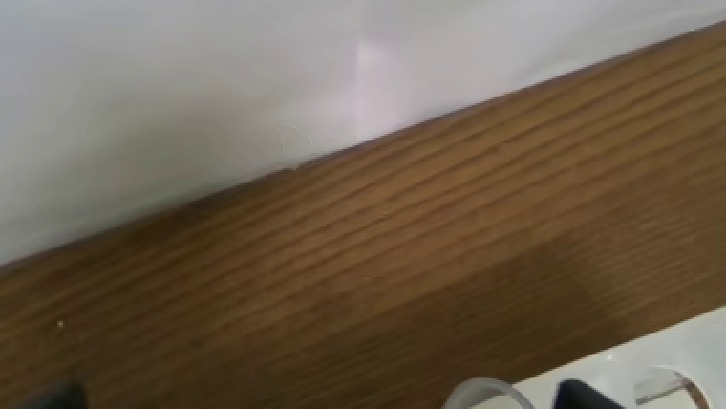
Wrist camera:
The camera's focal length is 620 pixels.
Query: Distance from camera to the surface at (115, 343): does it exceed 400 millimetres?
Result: nope
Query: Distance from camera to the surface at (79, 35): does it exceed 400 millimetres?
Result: nope
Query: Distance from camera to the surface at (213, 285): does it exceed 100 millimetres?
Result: yep
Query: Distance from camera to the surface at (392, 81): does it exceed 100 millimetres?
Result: yep
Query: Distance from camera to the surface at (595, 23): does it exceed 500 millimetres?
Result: nope
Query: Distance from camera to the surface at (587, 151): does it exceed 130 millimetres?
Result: yep
